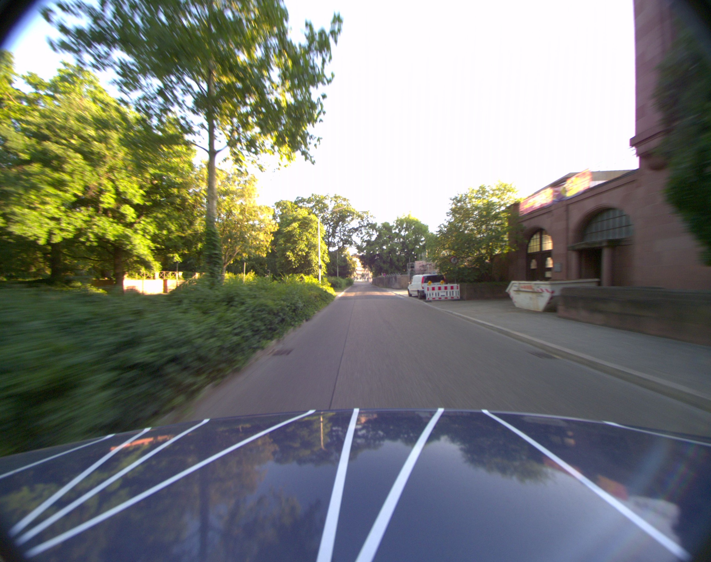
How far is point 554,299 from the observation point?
31.1 feet

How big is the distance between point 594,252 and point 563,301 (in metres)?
4.55

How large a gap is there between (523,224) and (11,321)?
64.1 feet

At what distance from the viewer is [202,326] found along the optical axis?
15.7ft

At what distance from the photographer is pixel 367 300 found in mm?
19972

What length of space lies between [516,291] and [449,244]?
6.54m

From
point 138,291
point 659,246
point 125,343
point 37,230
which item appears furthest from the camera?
point 138,291

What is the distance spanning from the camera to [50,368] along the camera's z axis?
6.94 ft

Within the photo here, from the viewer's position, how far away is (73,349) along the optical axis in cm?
287

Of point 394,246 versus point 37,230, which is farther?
point 394,246

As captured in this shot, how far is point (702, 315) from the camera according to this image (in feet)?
16.5

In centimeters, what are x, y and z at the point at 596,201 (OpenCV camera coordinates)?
(1019, -348, 1060)

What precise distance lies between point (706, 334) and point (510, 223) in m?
13.1

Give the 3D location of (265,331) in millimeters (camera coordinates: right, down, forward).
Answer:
(-2304, 1201, 6278)

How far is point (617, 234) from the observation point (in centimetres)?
1221

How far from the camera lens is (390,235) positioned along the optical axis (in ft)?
215

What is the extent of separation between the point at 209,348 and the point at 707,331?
375 inches

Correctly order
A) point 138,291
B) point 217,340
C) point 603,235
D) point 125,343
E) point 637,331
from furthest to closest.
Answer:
point 138,291, point 603,235, point 637,331, point 217,340, point 125,343

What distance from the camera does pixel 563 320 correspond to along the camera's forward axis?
843 cm

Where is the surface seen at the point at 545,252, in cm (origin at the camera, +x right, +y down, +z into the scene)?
(1071, -176, 1420)

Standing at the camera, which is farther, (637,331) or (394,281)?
(394,281)

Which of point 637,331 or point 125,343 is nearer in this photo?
point 125,343

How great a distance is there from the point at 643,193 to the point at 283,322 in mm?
13001
